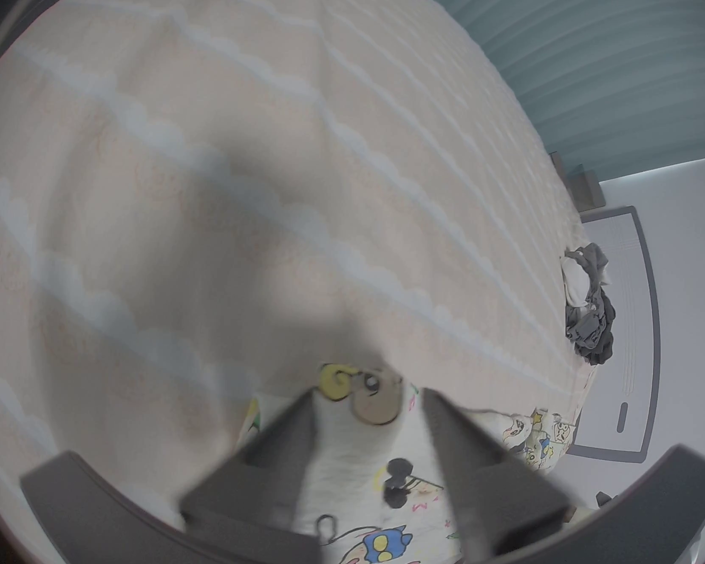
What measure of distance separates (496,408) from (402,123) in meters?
0.306

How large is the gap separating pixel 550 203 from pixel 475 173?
0.555m

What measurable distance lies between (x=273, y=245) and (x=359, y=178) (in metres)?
0.070

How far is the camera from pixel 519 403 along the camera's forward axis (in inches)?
9.24

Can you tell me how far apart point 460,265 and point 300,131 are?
0.517 feet

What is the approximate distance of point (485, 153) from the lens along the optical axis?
0.822 ft

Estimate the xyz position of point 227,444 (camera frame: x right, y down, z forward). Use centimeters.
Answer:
(-5.6, 7.1, 7.7)

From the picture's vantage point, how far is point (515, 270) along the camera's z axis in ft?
0.822

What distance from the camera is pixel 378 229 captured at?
13.3cm

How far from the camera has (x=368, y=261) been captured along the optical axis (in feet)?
0.415

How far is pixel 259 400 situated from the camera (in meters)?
0.085

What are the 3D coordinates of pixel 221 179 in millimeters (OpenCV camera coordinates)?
(-62, -47, 89)

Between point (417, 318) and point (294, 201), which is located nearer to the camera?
point (294, 201)

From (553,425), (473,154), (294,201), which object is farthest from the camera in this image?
(553,425)

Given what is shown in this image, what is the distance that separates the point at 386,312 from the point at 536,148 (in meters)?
0.922

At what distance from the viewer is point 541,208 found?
1.345 feet

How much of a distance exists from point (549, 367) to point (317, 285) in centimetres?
50.6

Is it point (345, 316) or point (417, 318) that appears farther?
point (417, 318)

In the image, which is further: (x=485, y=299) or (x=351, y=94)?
(x=485, y=299)

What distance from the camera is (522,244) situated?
280mm

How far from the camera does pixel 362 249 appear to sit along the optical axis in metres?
0.125

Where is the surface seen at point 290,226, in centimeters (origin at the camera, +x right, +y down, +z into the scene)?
(-3.1, -2.7, 10.5)

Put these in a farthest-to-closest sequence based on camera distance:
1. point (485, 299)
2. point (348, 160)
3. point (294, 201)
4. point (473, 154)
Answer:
point (473, 154) → point (485, 299) → point (348, 160) → point (294, 201)
